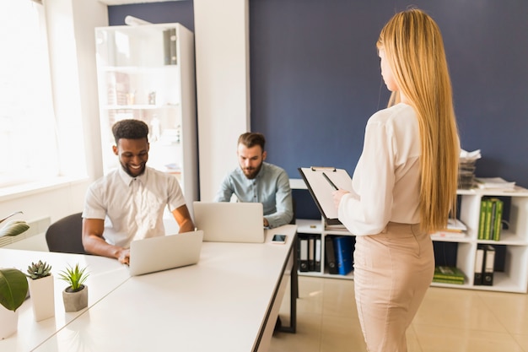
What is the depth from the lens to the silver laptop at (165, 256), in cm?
154.8
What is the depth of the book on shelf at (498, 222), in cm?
297.1
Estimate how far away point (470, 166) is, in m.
2.98
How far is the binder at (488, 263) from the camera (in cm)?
304.3
